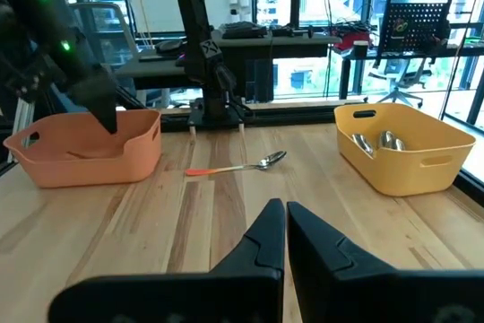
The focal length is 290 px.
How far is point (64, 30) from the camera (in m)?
0.372
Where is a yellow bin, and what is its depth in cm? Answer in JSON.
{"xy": [418, 170], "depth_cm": 38.5}
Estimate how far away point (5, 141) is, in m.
0.414
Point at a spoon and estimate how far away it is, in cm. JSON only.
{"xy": [272, 158], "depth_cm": 50.4}
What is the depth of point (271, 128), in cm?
65.7
